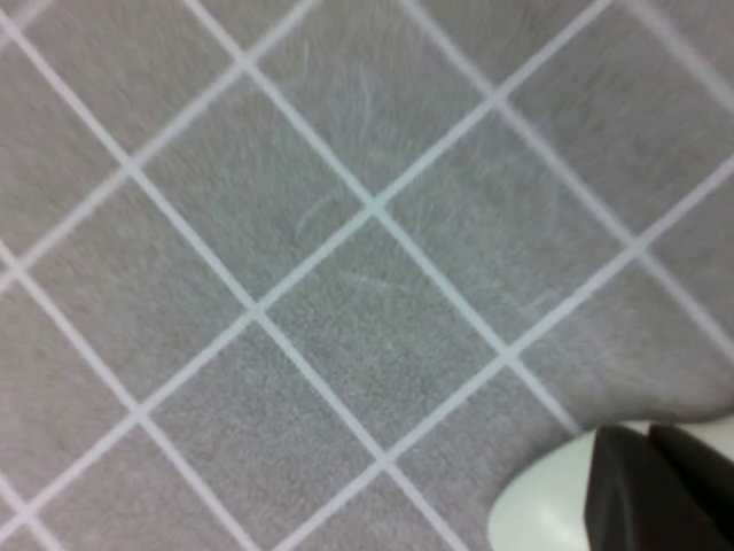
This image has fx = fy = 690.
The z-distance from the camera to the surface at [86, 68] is 0.175 m.
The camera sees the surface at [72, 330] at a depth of 0.174 m.
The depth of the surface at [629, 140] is 0.164 m.
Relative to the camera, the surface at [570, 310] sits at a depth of 0.164 m.
